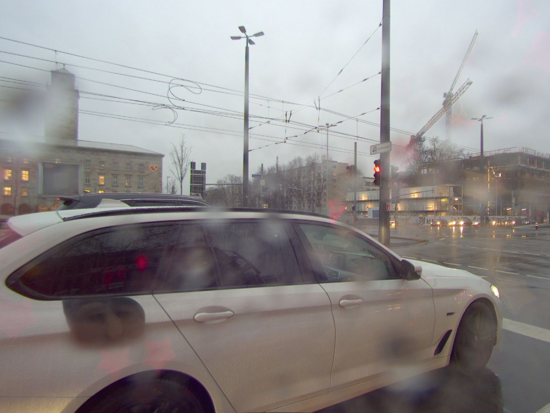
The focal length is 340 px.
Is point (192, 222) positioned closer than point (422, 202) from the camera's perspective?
Yes

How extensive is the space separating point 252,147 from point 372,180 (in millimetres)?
11739

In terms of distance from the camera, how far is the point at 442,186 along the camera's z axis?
7571 cm

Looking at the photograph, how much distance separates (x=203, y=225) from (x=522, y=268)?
930cm

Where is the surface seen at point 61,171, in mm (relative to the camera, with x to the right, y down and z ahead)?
(-29474, -4643, 47313)

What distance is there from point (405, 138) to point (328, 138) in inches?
128

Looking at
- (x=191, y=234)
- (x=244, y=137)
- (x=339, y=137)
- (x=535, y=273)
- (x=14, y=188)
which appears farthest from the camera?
(x=14, y=188)

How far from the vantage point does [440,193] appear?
238ft

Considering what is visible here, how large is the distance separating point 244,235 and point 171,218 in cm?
51

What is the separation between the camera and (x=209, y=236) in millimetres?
2155

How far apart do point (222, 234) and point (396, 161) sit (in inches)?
534

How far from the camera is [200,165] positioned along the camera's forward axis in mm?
42720

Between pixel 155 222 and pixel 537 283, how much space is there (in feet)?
26.0

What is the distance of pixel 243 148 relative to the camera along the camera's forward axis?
2536cm

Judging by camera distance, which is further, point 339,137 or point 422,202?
point 422,202

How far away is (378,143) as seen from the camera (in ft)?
48.2

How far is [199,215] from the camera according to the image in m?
2.10

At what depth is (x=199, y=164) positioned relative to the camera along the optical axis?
140 ft

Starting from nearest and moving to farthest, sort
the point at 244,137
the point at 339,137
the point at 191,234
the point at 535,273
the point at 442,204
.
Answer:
1. the point at 191,234
2. the point at 535,273
3. the point at 339,137
4. the point at 244,137
5. the point at 442,204

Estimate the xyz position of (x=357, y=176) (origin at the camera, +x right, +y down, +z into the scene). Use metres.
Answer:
(3.73, -1.30, 15.27)

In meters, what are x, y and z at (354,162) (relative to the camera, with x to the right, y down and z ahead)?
(3.74, -1.96, 15.73)

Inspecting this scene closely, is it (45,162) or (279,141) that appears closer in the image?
(279,141)

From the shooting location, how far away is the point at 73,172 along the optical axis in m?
48.0
